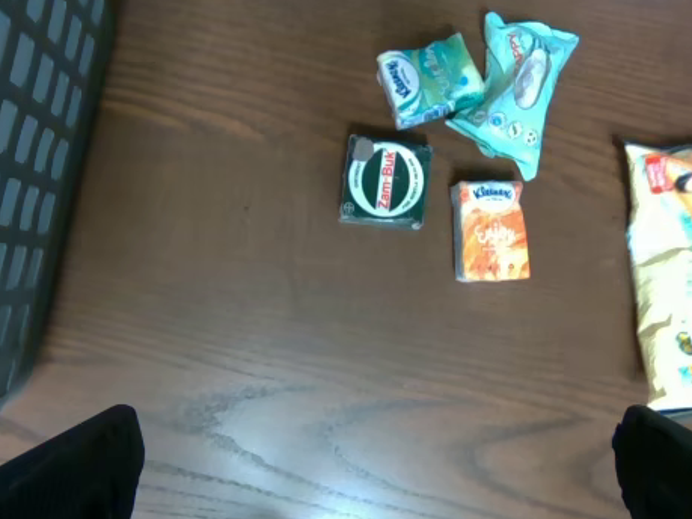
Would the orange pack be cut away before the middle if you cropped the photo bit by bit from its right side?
Yes.
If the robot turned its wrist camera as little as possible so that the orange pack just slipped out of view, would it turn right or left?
Left.
